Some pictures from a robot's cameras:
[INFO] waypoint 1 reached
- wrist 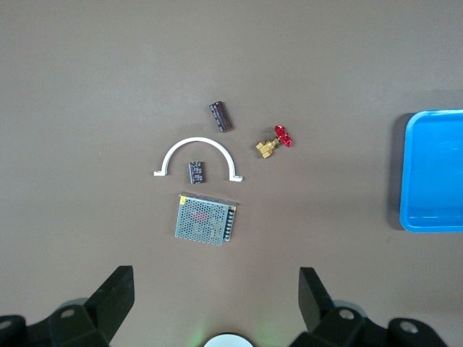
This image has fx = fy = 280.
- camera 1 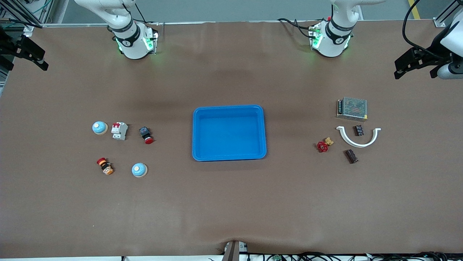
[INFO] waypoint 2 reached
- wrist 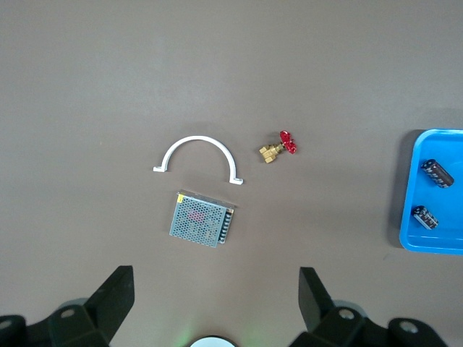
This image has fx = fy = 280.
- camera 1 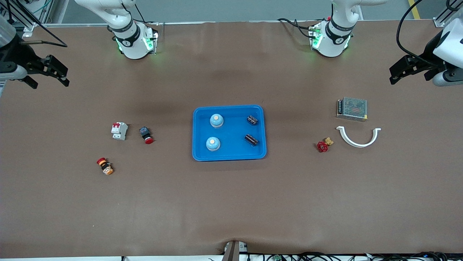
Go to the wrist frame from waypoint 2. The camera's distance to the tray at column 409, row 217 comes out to 585 millimetres.
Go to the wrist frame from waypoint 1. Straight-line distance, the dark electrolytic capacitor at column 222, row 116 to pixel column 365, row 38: 339 millimetres.
